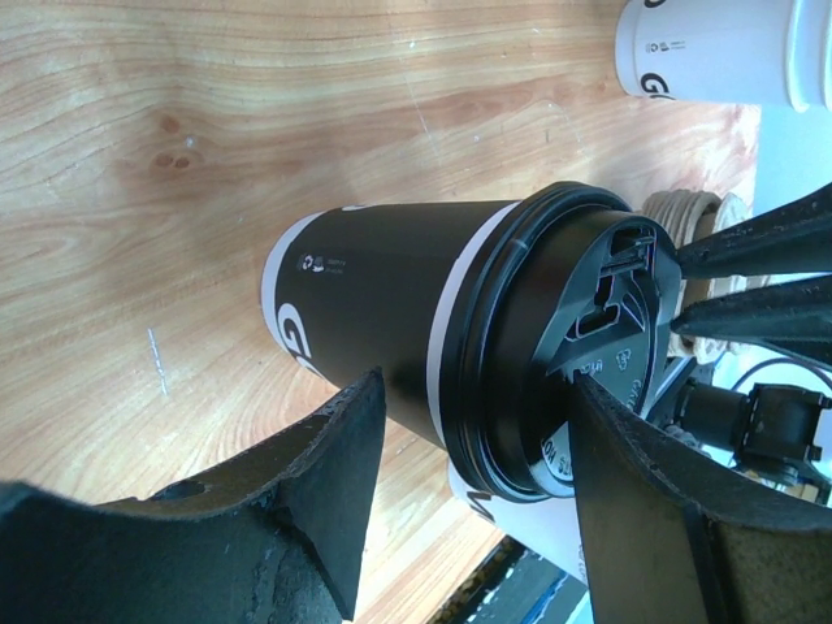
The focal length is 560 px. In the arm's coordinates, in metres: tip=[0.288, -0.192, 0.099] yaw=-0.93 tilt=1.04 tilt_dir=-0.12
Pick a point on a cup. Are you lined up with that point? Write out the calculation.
Cup: pixel (492, 298)
Going straight down, the gripper lands at: (475, 383)
Error right in the image ≈ -0.013 m, after correcting for the viewing angle (in raw pixels, the point is right of the landing spot)
Error up in the image ≈ 0.027 m
Image right, in the arm's axes = (cos(yaw), sin(yaw)) = (cos(-0.93), sin(-0.93)) = (0.598, -0.802)
Image up, in the arm's axes = (-sin(yaw), cos(yaw)) = (0.802, 0.598)
Move = error right × image right + error up × image up = -0.013 × (0.598, -0.802) + 0.027 × (0.802, 0.598) = (0.014, 0.027) m
Goal = tip + move = (0.288, -0.192) + (0.014, 0.027) = (0.302, -0.165) m
Length of the move = √(0.014² + 0.027²) = 0.030 m
Lined up (within 0.02 m)? 0.030 ≥ 0.02, so no
